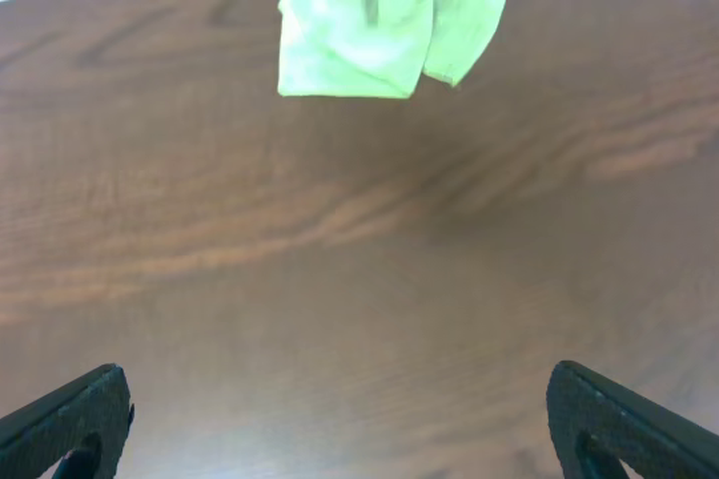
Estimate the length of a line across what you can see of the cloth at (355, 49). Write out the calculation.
Actual size ≈ 18.9 cm
Endpoints: (281, 49), (485, 49)
Size in the image = 485 - 281 = 204 px
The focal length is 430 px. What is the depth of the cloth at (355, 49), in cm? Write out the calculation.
Distance = focal length · actual size / size in the image = 430 · 18.9 / 204 = 39.8 cm
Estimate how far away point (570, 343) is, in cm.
31.9
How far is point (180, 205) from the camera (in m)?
0.37
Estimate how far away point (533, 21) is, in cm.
40.2
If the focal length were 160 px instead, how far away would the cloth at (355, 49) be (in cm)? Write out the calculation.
Distance = focal length · actual size / size in the image = 160 · 18.9 / 204 = 14.8 cm
